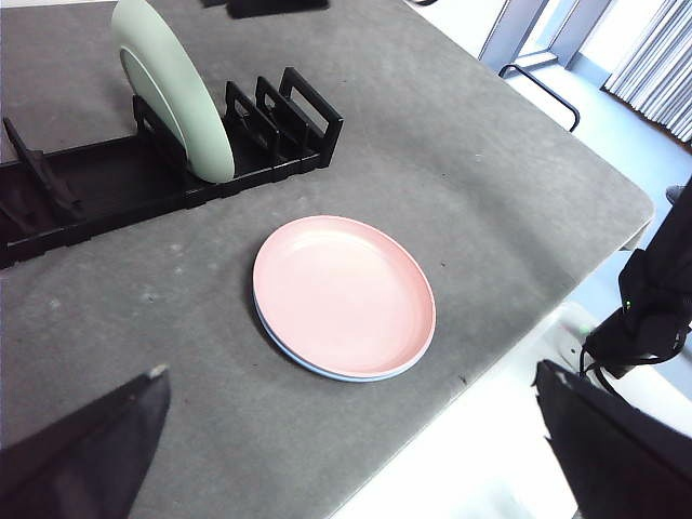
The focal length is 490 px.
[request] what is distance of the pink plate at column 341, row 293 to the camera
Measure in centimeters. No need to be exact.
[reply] It's roughly 54 centimeters from the lens.
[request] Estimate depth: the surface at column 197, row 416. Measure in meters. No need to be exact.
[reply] 0.42 meters.
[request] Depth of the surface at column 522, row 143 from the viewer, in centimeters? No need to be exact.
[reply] Maybe 90 centimeters.
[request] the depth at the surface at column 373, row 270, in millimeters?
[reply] Its depth is about 578 millimeters.
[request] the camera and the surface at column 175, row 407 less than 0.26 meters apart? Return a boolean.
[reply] false
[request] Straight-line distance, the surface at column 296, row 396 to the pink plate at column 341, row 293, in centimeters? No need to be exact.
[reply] They're about 13 centimeters apart.
